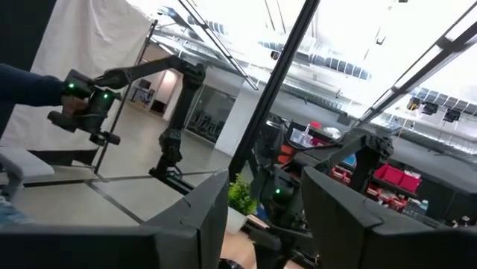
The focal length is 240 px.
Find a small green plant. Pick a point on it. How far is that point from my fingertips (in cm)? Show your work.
Where the fingertips would meet: at (262, 177), depth ≈ 10.9 cm
Small green plant: at (242, 202), depth ≈ 66.5 cm
Ahead = object depth - fingertip depth = 66.5 - 10.9 = 55.6 cm
Right of the fingertips ≈ -0.2 cm
Down from the fingertips ≈ 16.5 cm
Total distance = sqrt(ahead^2 + right^2 + down^2) = sqrt(55.6^2 + (-0.2)^2 + 16.5^2) = 58.0 cm
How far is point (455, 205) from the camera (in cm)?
353.1
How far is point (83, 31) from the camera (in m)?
1.79
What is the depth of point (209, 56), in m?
4.90
